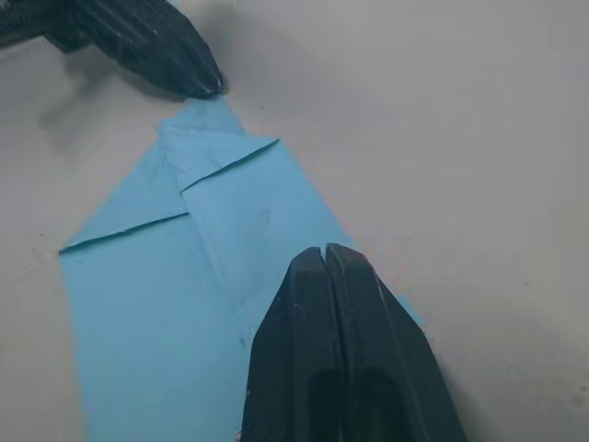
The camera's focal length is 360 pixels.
Calculate the distance from pixel 536,349 to pixel 501,367. In cm, please. Just the number.
1.0
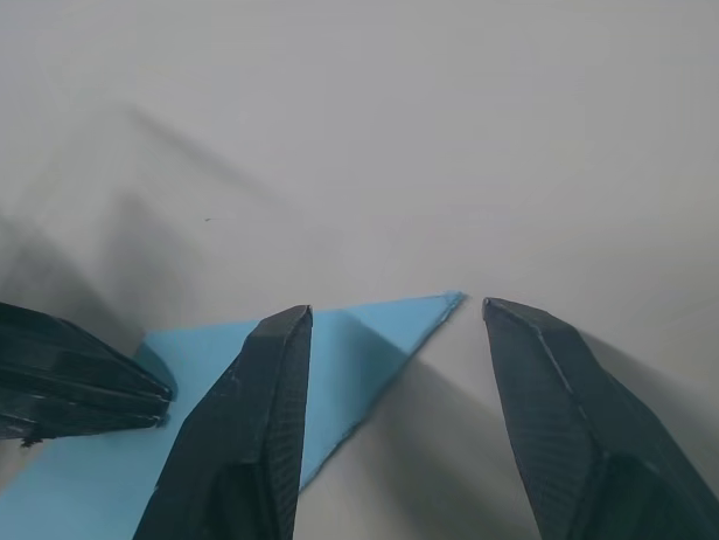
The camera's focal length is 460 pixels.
Calculate the distance from pixel 165,353 to pixel 291,240. In cm, please. Just the number.
5.4
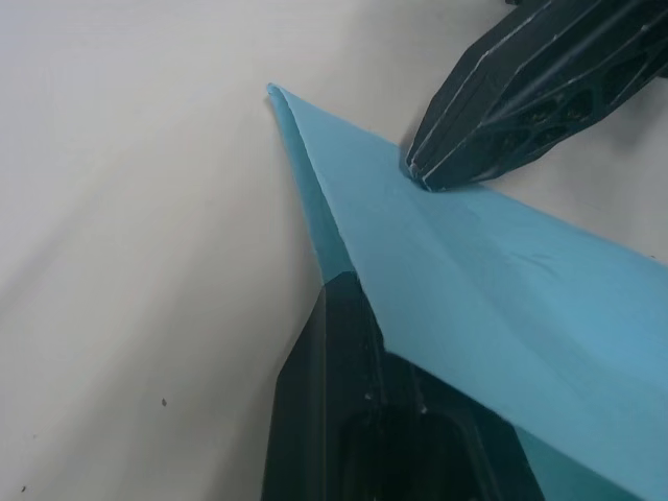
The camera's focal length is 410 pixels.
Calculate the distance from pixel 24,284 to pixel 258,382. In cm, please. Just the number.
6.3
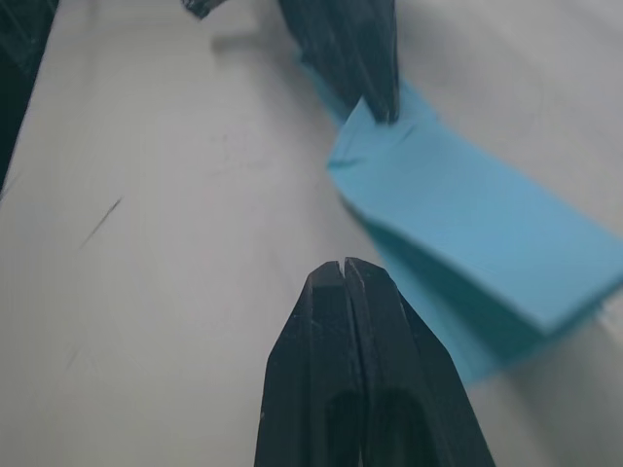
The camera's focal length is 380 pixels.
Calculate the distance from pixel 73,306 to pixel 253,103. In cm, please. Just the number.
9.4
